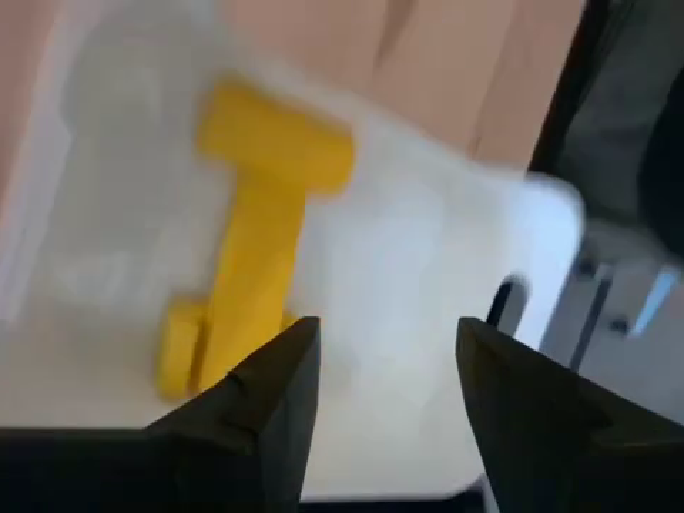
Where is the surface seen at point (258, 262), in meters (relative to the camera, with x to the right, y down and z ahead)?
(-0.035, 0.003, 0.194)

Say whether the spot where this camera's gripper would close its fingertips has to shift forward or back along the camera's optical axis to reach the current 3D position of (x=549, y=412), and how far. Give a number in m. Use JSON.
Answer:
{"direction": "back", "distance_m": 0.042}

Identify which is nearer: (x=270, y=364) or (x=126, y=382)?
(x=270, y=364)

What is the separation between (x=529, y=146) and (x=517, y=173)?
0.02 meters

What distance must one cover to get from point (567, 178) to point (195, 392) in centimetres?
26.4

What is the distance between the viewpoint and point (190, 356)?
18.7 cm

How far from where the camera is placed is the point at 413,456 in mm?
204

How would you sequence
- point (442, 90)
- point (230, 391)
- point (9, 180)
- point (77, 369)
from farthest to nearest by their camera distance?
point (442, 90) → point (77, 369) → point (9, 180) → point (230, 391)

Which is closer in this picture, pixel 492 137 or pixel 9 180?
pixel 9 180

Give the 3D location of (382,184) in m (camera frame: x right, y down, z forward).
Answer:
(0.021, -0.037, 0.235)

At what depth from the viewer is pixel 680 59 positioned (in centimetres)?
32.1

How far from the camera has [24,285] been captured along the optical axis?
18.2 centimetres

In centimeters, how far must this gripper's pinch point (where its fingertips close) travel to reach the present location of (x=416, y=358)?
14.0

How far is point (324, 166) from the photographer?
192 millimetres

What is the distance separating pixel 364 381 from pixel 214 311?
0.293 feet

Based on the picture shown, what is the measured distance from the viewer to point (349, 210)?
23.1cm

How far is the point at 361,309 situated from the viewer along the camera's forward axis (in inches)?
9.71

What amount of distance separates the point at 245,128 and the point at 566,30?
0.709ft

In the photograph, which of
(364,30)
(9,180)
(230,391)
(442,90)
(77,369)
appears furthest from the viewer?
(442,90)

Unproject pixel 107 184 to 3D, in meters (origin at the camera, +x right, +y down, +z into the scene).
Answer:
(-0.094, -0.029, 0.186)

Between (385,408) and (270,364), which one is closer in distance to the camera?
(270,364)

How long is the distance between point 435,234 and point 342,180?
0.259ft

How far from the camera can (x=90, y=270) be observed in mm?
190

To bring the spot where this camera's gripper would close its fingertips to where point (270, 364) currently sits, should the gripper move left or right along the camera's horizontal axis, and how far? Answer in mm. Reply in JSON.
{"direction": "left", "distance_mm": 25}

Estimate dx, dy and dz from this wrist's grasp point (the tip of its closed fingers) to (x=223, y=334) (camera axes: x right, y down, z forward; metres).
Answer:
(-0.062, 0.012, 0.081)

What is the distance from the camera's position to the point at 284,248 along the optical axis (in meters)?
0.20

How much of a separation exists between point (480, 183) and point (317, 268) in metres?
0.09
